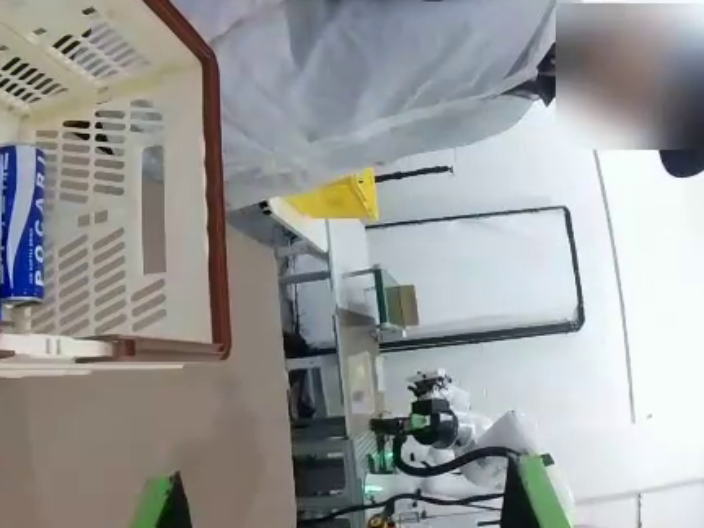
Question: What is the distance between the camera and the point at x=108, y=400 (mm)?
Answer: Estimated at 581mm.

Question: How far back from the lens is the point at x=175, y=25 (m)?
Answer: I'd say 0.393m.

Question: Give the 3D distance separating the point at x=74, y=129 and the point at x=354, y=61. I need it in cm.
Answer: ~37.3cm

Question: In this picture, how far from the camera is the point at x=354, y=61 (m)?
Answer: 0.718m.

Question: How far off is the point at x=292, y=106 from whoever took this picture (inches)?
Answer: 29.9in, roughly.

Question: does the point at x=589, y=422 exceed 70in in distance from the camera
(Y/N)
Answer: Y

